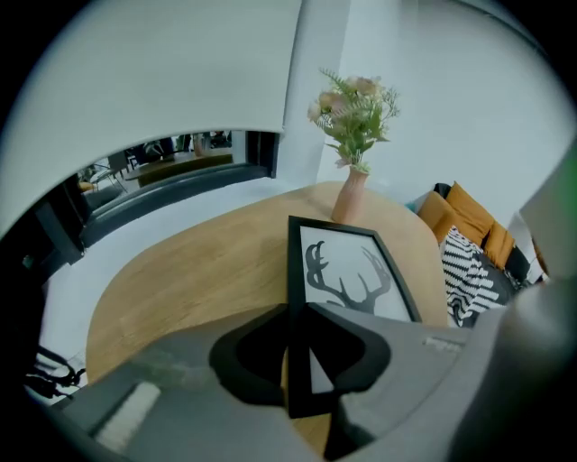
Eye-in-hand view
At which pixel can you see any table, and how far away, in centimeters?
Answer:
(180, 280), 15.9 centimetres
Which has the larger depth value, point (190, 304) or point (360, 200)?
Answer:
Point (360, 200).
